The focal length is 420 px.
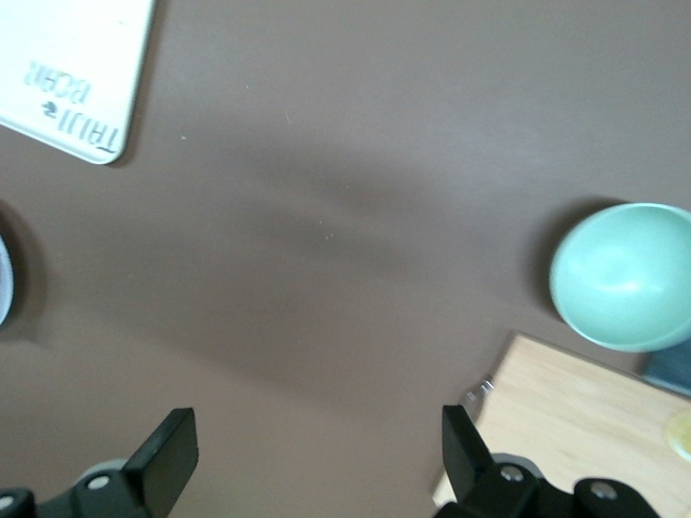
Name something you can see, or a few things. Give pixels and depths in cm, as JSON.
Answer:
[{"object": "green bowl", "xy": [626, 276], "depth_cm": 40.6}, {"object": "tray", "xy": [64, 75], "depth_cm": 48.2}, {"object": "board", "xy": [571, 420], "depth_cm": 44.7}]

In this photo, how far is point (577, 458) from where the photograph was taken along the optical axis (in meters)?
0.455

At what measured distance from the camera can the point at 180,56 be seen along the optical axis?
0.453 metres

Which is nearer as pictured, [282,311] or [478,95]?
[478,95]

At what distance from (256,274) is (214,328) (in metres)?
0.095

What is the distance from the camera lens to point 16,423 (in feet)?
2.060

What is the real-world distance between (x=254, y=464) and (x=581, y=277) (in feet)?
1.519

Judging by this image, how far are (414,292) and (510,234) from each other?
0.385 feet

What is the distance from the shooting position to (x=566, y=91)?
0.389m

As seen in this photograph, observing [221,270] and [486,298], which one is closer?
[486,298]

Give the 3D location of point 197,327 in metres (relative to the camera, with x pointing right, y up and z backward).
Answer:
(-0.190, -0.084, -0.526)

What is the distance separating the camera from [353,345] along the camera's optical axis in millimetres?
489

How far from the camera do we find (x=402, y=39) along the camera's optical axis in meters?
0.406

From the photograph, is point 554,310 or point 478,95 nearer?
point 478,95

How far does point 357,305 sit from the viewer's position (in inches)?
18.77

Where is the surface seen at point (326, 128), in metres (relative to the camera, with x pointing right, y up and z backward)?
(-0.023, 0.139, -0.440)

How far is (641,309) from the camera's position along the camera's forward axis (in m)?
0.397

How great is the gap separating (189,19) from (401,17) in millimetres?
225
